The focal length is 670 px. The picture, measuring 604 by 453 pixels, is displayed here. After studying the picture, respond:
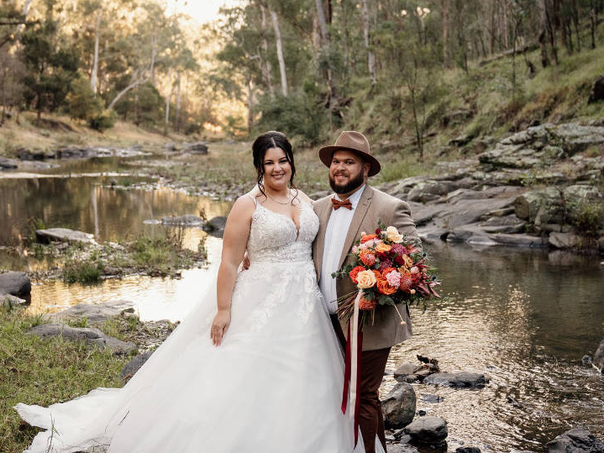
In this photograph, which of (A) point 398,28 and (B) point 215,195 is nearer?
(B) point 215,195

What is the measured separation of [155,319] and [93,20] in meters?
64.7

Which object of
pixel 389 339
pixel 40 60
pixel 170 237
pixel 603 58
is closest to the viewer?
pixel 389 339

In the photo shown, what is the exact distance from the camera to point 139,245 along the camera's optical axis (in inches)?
554

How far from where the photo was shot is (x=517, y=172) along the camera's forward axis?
19.7m

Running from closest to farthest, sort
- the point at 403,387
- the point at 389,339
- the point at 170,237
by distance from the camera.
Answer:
1. the point at 389,339
2. the point at 403,387
3. the point at 170,237

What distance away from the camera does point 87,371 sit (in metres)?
6.49

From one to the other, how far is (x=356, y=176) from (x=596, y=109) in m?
19.6

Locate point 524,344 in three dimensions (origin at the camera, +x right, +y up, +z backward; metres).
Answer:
(2.90, -1.53, -8.72)

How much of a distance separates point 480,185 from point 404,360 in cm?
1298

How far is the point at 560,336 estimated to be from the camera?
9063 mm

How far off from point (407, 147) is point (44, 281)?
758 inches

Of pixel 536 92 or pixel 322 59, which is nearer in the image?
pixel 536 92

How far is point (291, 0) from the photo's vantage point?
48.6m

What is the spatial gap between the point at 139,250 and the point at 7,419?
29.8 feet

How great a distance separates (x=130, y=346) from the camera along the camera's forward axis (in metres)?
7.71

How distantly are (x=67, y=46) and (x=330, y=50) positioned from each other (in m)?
32.7

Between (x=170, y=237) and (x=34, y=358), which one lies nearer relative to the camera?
(x=34, y=358)

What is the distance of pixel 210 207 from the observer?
22.3m

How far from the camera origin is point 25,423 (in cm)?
500

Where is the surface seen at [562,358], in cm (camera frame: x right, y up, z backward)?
(315, -160, -812)

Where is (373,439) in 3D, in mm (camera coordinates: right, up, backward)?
(473, -1415, -4413)

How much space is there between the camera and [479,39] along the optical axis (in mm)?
40249
